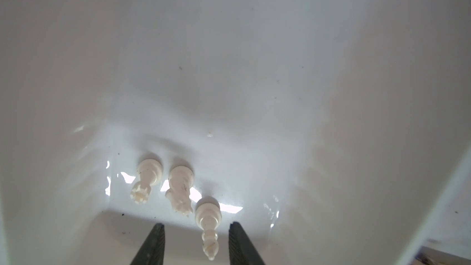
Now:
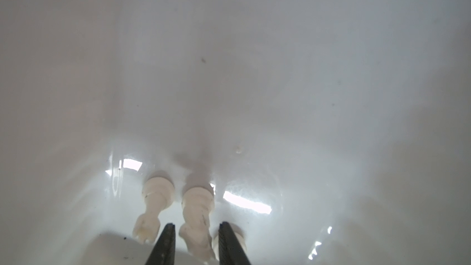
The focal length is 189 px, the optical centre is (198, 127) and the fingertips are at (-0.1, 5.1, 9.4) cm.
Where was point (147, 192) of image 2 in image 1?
[141, 169]
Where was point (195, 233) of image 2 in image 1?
[178, 194]
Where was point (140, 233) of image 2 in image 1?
[136, 195]
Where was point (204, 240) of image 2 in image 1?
[185, 200]
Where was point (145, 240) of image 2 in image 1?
[139, 199]
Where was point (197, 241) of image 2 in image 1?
[179, 200]
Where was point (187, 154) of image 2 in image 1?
[171, 139]
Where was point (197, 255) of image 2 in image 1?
[179, 208]
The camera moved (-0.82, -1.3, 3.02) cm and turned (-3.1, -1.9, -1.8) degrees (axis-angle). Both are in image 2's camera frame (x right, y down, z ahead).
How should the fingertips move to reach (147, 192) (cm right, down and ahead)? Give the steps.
Same point in image 1: (141, 169)
Lens distortion: small
Without the rotation = (141, 169) rotated by (3.1, 1.9, 1.8) degrees = (147, 156)
Parallax in y = 156 − 192 = -36 px
Pixels from centre = 156 − 127 = 29 px
Depth = (focal length × move down − pixels from centre × move ahead) / parallax = (189 × (-1.3) − 29 × 3.02) / (-36) = (-245.7 − 87.58) / (-36) = -333.28 / (-36) = 9.3 cm
Right of the camera ≈ -2.5 cm
Down from the camera ≈ 3.0 cm
From the fingertips = (right, down, depth) − fingertips = (-2.5, 3.0, 9.3) − (-0.1, 5.1, 9.4) = (-2.4, -2.1, -0.1) cm
If I closed now, would that point be between the fingertips? no
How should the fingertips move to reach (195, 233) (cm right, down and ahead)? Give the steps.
Same point in image 1: (178, 194)
Lens distortion: small
Without the rotation = (178, 194) rotated by (3.1, 1.9, 1.8) degrees = (183, 182)
Parallax in y = 182 − 233 = -51 px
Pixels from centre = 182 − 127 = 55 px
Depth = (focal length × move down − pixels from centre × move ahead) / parallax = (189 × (-1.3) − 55 × 3.02) / (-51) = (-245.7 − 166.1) / (-51) = -411.8 / (-51) = 8.1 cm
Right of the camera ≈ -0.1 cm
Down from the camera ≈ 4.2 cm
From the fingertips = (right, down, depth) − fingertips = (-0.1, 4.2, 8.1) − (-0.1, 5.1, 9.4) = (0.0, -0.9, -1.3) cm
If I closed now, would that point be between the fingertips? maybe
